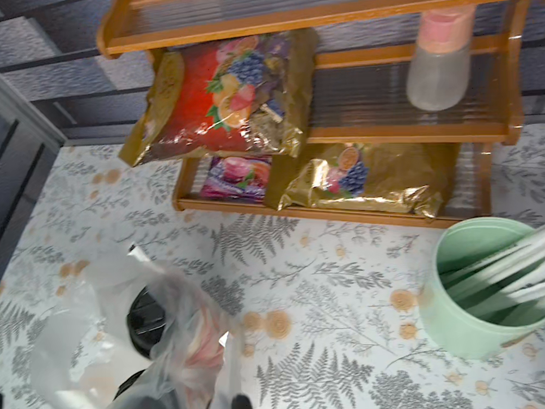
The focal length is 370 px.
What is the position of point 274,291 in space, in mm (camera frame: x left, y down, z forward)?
(1, 127, 574)

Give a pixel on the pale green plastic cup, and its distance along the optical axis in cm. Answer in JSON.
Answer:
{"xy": [488, 332], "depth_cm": 37.2}

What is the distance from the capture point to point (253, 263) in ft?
1.973

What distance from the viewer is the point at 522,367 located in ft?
1.539

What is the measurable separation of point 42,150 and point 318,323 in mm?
792

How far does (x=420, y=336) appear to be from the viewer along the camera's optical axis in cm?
50.6

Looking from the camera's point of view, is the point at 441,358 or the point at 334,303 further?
the point at 334,303

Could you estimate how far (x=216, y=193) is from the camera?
65.0cm

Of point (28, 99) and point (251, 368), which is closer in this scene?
point (251, 368)

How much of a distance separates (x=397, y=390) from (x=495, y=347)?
127 mm

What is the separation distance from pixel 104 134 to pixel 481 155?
2.490ft

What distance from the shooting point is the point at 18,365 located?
607 millimetres

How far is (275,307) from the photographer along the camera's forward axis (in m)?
0.561

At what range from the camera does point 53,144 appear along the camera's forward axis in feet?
2.899

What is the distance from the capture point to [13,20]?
0.610 meters

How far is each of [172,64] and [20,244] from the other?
21.03 inches

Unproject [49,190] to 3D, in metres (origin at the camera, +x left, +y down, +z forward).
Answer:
(0.527, -0.030, 0.798)

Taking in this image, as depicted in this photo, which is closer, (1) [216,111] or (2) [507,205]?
(1) [216,111]
